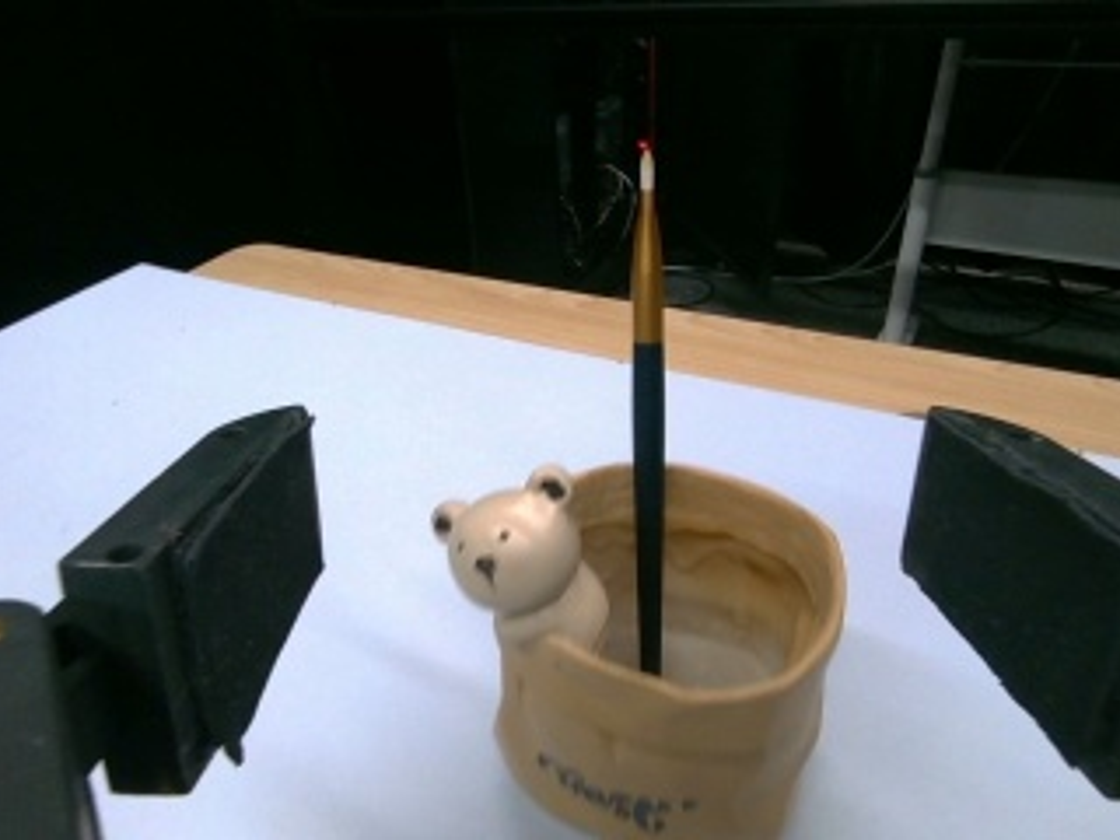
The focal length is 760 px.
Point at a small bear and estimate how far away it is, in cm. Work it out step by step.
Pixel: (512, 537)
Endpoints: (497, 490), (545, 632)
Span in the image = √((545 - 497)² + (632 - 490)²) = 150 px
True span ≈ 3.1 cm
Distance = focal length × true span / span in the image = 760 × 3.1 / 150 = 15.7 cm
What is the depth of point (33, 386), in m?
0.43
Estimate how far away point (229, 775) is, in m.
0.22
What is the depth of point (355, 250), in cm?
155.9
